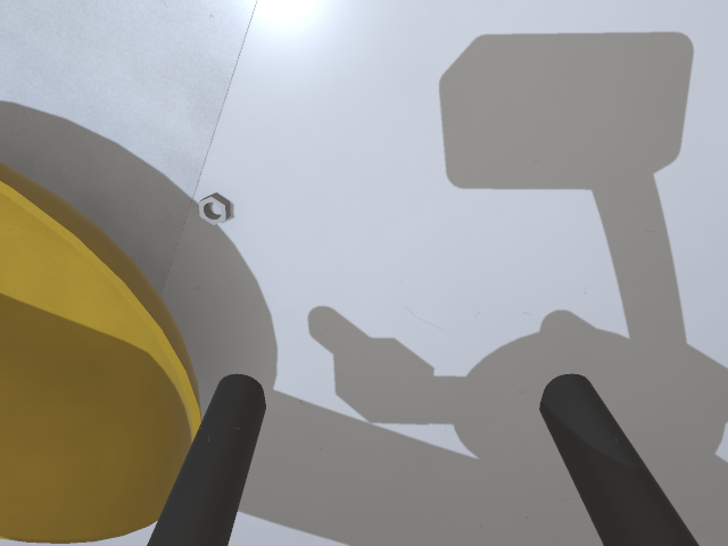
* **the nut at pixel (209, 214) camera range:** 14.9 cm.
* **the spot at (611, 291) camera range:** 15.7 cm.
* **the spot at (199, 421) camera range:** 13.3 cm.
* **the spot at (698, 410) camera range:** 18.4 cm.
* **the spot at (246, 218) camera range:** 15.2 cm.
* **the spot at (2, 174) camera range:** 10.1 cm.
